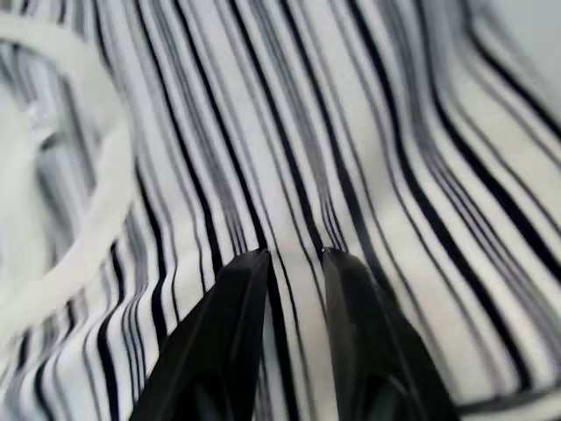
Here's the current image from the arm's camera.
What's the distance to the collar at pixel [97, 201] from the camera position?
5 in.
What's the distance to the striped cloth at pixel [394, 219] from the camera position?
4 in.
What's the distance to the point at [361, 112] from the camera position?
4 in.
What's the distance to the point at [529, 138] from the camera position?
3 in.
